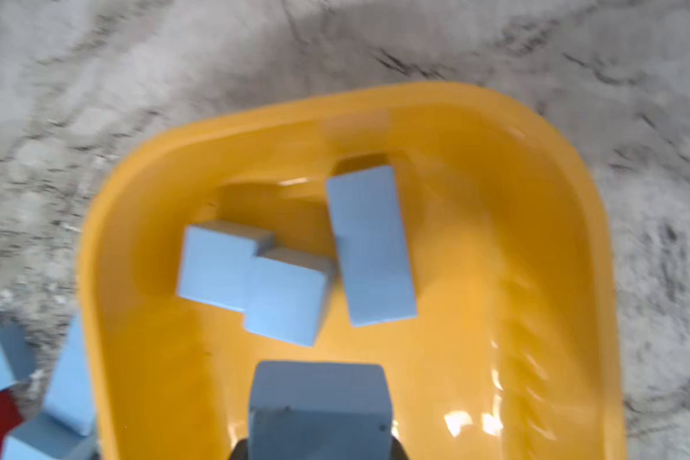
Question: For moving the yellow tray at pixel [500, 366] to the blue block at pixel [364, 209], state the direction in the image: up or down.
Answer: up

Question: Versus the blue block at pixel [364, 209], is the yellow tray at pixel [500, 366] further right or further left in the image?
Answer: right

Question: Does the width of the blue block at pixel [364, 209] fall short of 4 cm? (yes/no)
Answer: yes

